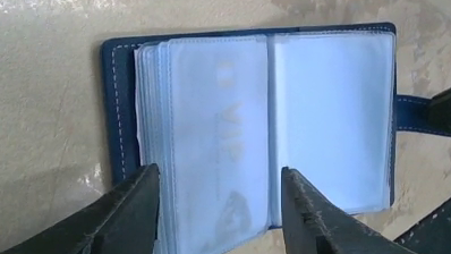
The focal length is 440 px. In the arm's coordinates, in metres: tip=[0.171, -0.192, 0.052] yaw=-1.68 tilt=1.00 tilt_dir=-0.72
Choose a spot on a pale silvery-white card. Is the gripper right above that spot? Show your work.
Pale silvery-white card: at (213, 155)
Where the gripper would land: (166, 160)
Offset right in the picture ≈ 0.023 m
Offset up in the picture ≈ -0.001 m
Picture right, in the arm's axes = (cos(yaw), sin(yaw)) = (cos(-1.68), sin(-1.68)) = (-0.109, -0.994)
Picture up, in the arm's axes = (-sin(yaw), cos(yaw)) = (0.994, -0.109)
Move = offset right × picture right + offset up × picture up = 0.023 × (-0.109, -0.994) + (-0.001) × (0.994, -0.109) = (-0.004, -0.023) m
Target = tip + move = (0.171, -0.192) + (-0.004, -0.023) = (0.167, -0.215) m
Length of the move = √((-0.004)² + (-0.023)²) = 0.023 m
Lined up (within 0.02 m)? 0.023 ≥ 0.02, so no
